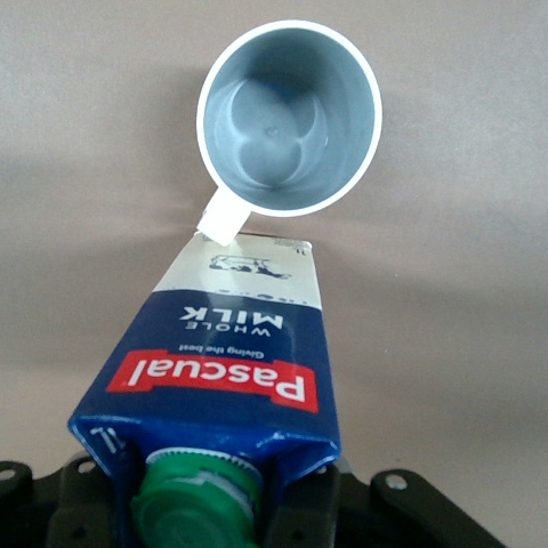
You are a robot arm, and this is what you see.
Q1. Relative to the gripper's current aim, how far over and up or down is the cup, in centimeters?
A1. right by 3.8cm, up by 15.8cm

Q2. Advance the TCP 8cm along its approach direction: would it remain short of the cup? (Y/N)
A2. Y

Q3. Distance of the green cap from the gripper fingertips, in centimeters?
A3. approximately 6.6cm

